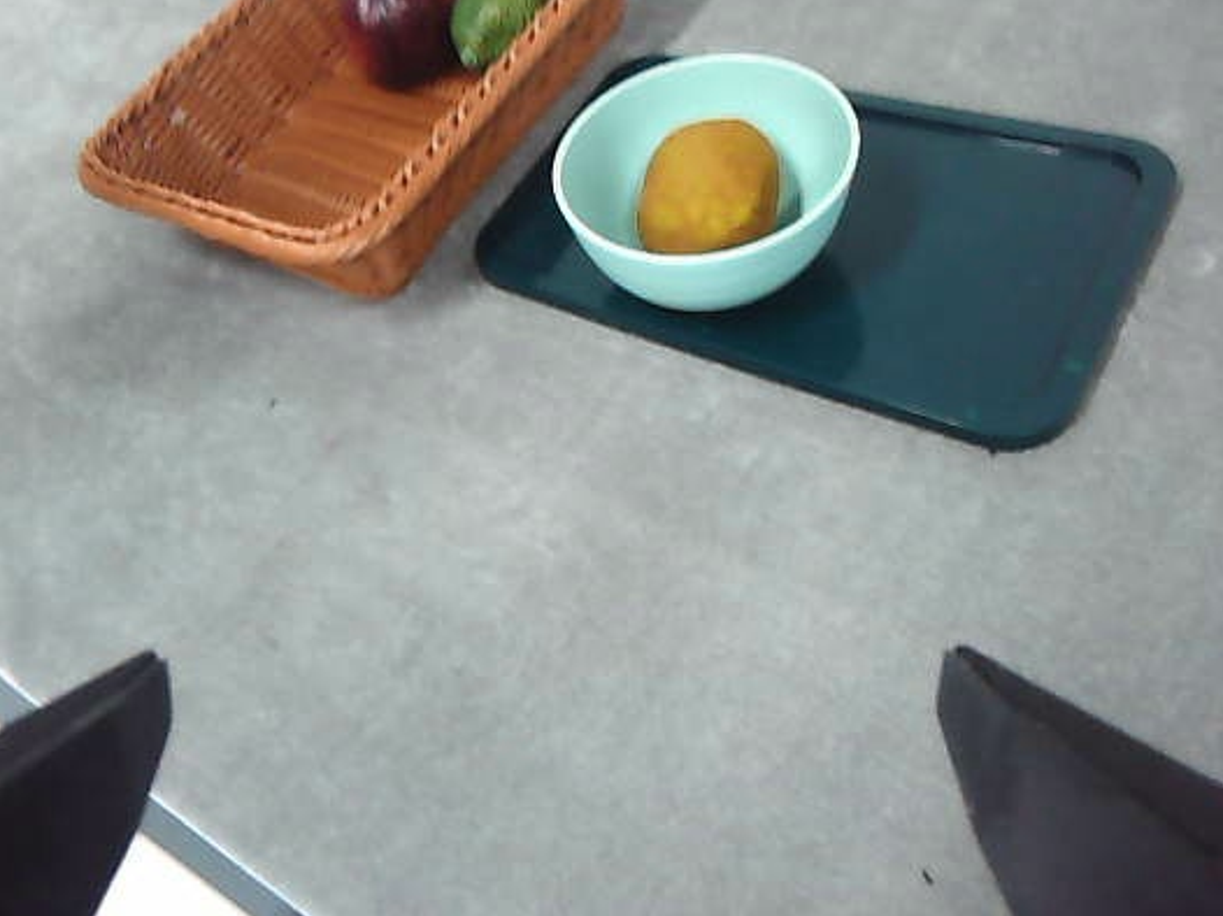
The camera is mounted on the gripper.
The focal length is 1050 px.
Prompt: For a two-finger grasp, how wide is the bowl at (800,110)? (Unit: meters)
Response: About 0.115 meters

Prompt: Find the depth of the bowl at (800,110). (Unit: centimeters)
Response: About 43.0 centimeters

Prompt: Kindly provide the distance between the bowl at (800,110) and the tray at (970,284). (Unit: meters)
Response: About 0.098 meters

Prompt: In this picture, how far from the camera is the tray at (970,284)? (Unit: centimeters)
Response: About 41.6 centimeters

